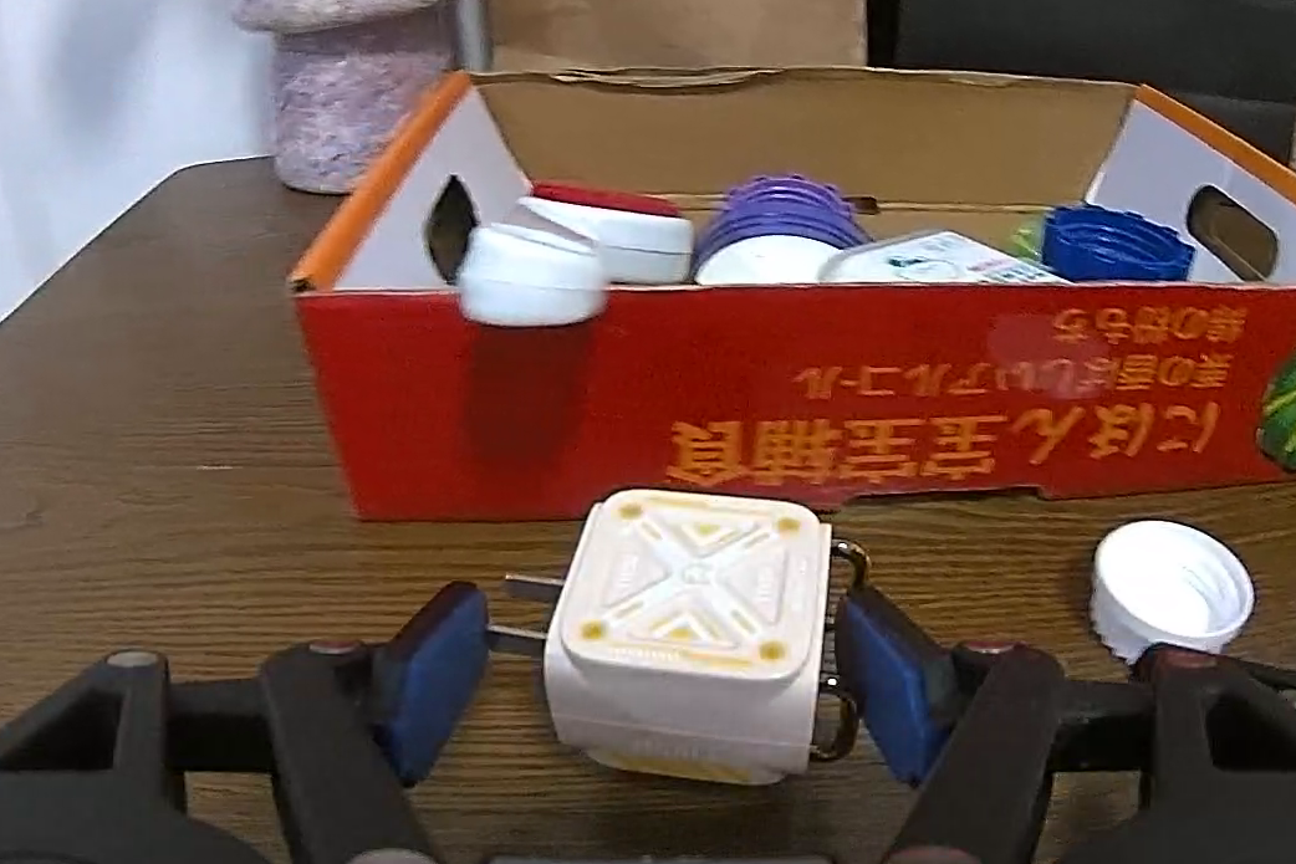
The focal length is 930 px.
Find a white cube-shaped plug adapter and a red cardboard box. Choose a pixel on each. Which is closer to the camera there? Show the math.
White cube-shaped plug adapter: pixel (687, 639), depth ≈ 13.4 cm
Red cardboard box: pixel (868, 389), depth ≈ 21.9 cm
Compare the depths: 13.4 < 21.9
Closer: white cube-shaped plug adapter
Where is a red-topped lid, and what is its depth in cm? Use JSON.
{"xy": [603, 199], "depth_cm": 27.6}
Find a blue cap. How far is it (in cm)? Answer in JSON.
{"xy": [1118, 248], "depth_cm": 28.8}
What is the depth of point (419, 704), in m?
0.108
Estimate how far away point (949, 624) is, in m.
0.209
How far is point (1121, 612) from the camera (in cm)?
19.1
